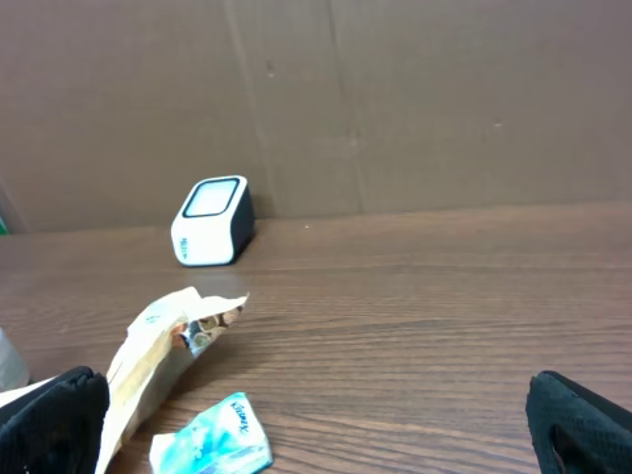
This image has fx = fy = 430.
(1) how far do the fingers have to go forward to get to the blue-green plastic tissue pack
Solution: 4.9 inches.
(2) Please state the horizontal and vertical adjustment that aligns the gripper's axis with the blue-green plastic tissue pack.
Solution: 2.8 inches left and 6.8 inches down.
